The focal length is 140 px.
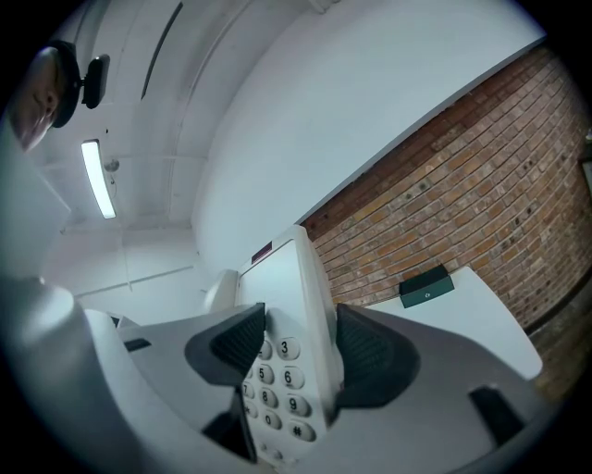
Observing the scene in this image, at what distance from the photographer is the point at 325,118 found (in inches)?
24.61

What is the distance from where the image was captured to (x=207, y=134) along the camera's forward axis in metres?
1.448

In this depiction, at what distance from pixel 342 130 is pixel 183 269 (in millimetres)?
3124

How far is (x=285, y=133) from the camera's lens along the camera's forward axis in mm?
805

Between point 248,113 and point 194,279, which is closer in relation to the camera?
point 248,113

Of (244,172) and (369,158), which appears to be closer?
(369,158)

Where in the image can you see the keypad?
(277, 380)

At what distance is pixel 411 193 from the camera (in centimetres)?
56.8

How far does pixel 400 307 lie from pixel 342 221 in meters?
0.570

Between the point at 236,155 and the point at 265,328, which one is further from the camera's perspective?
the point at 236,155

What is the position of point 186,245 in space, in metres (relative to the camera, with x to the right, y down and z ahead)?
(-2.281, 0.183, 2.443)

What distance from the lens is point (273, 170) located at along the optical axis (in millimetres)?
918

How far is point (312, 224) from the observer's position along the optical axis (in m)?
0.966

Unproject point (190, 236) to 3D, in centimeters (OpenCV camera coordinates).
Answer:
(-229.2, -0.8, 257.4)

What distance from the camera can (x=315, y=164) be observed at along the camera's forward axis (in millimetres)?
716

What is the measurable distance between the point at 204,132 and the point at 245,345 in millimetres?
2301

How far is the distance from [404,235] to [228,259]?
175.1 centimetres

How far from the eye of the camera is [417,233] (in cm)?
57.7
